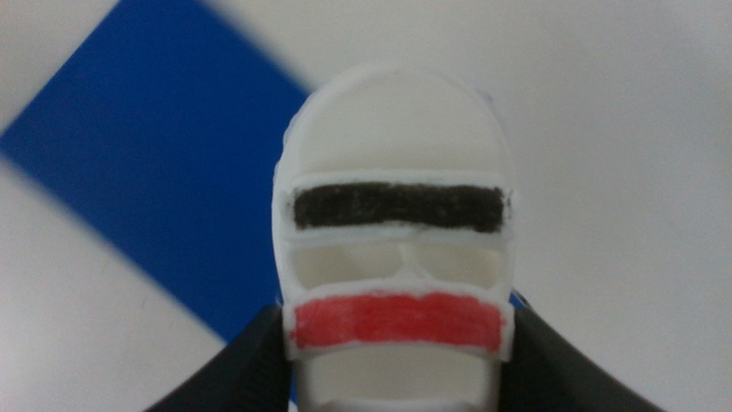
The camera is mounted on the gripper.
Find the distance between the spot at column 570, row 353 and the camera. Use cm. Digits only.
9.5
The spot at column 631, row 109: more than 46 cm from the lens or not?
no
Say the depth of the spot at column 320, row 105. Use cm. Digits only.
10.2
